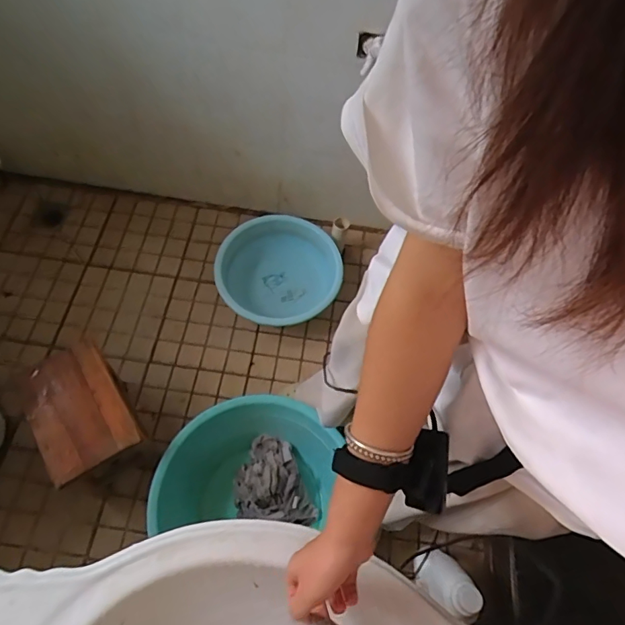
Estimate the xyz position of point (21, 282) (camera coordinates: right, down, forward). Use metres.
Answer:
(-0.948, -0.097, 1.523)

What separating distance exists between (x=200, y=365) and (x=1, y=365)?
1.931 feet

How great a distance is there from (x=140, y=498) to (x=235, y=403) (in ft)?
1.310

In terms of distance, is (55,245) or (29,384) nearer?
(29,384)

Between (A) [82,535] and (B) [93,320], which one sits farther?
(B) [93,320]

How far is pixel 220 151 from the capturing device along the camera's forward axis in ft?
4.527

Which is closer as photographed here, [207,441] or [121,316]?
[207,441]

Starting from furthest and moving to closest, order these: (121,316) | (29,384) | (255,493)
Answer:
(121,316) > (255,493) > (29,384)

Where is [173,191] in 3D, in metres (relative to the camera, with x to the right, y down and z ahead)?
(-0.477, -0.413, 1.604)

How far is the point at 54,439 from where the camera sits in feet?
3.339

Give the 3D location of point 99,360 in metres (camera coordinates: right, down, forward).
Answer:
(-0.512, 0.115, 1.128)

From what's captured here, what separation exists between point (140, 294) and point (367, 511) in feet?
4.226

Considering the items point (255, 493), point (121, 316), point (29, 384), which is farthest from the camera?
point (121, 316)

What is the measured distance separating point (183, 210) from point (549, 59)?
1.586m

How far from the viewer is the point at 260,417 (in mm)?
1232

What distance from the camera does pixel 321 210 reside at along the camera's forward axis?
68.60 inches

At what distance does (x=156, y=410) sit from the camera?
1353 mm

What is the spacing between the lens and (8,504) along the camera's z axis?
48.11 inches

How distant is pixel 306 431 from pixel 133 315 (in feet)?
2.241

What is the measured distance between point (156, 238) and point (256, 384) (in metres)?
0.622

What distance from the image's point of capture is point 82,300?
151.3 centimetres

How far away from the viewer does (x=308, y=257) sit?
1531 mm

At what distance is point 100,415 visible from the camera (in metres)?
1.085
